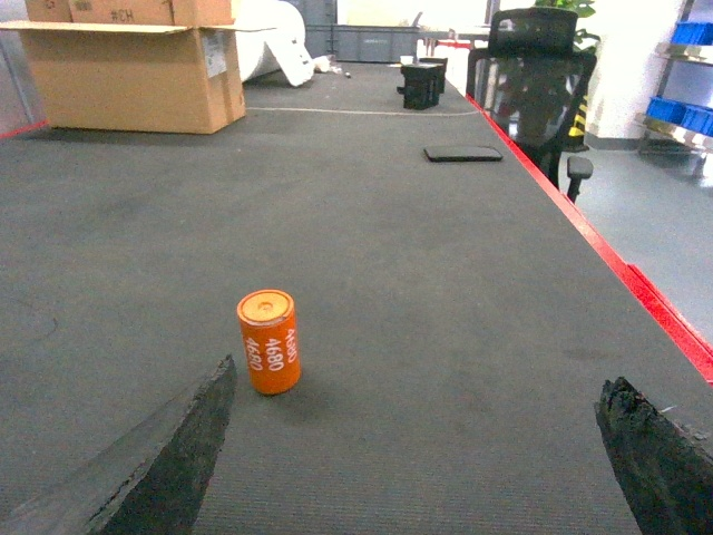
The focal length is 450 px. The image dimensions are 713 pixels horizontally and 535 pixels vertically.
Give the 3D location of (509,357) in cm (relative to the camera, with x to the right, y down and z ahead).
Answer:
(14.1, 7.8, 43.7)

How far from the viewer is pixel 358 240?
2.152 feet

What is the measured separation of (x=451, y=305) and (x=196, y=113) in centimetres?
93.4

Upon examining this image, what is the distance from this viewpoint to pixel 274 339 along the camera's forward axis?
355 millimetres

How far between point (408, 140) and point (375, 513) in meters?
0.993

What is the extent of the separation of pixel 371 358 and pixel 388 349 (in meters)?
0.022

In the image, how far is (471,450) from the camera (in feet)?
1.128

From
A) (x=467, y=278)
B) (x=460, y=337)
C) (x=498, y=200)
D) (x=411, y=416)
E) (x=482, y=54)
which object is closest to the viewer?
(x=411, y=416)

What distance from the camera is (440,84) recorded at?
5.274ft

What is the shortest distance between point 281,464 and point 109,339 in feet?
0.782

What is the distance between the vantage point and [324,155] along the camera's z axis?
102.6 centimetres

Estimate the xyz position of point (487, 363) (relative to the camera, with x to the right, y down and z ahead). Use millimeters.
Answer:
(117, 82, 428)

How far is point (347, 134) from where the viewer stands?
119.7 cm

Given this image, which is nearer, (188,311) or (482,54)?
(188,311)

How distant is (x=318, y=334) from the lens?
18.08 inches

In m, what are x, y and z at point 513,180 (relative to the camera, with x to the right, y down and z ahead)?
(0.300, -0.199, 0.908)

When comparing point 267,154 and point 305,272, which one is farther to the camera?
point 267,154

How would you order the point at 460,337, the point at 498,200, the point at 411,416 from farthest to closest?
the point at 498,200 > the point at 460,337 > the point at 411,416

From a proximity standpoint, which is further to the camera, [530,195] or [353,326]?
[530,195]

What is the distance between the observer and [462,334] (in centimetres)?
46.6

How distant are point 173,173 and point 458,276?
0.642 m

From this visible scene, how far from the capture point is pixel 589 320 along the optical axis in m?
0.494

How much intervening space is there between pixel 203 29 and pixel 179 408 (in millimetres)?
1220
